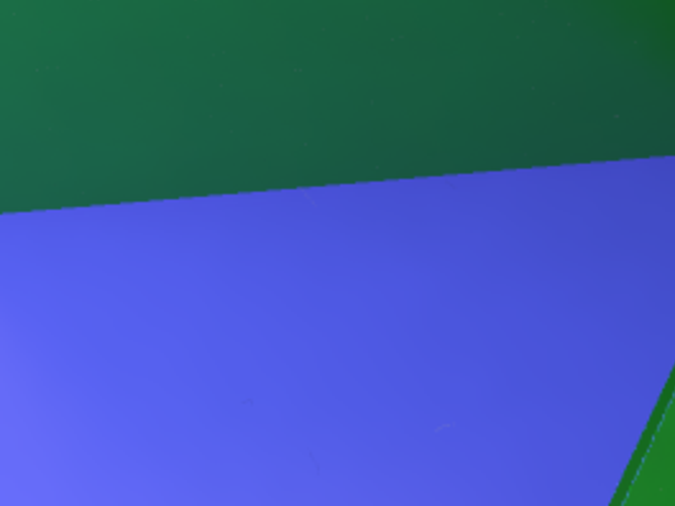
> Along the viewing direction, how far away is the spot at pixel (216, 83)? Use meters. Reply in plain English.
The spot at pixel (216, 83) lies at roughly 0.510 m from the camera.
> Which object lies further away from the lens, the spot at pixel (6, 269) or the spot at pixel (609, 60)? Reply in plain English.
For the spot at pixel (6, 269) versus the spot at pixel (609, 60), the deeper object is the spot at pixel (6, 269).
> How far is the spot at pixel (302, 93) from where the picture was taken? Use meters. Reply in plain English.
Looking through the camera, the spot at pixel (302, 93) is about 0.522 m away.
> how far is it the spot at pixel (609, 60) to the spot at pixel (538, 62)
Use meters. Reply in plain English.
The Euclidean distance from the spot at pixel (609, 60) to the spot at pixel (538, 62) measures 0.025 m.
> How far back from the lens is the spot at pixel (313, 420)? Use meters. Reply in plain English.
The range from the camera to the spot at pixel (313, 420) is 0.565 m.
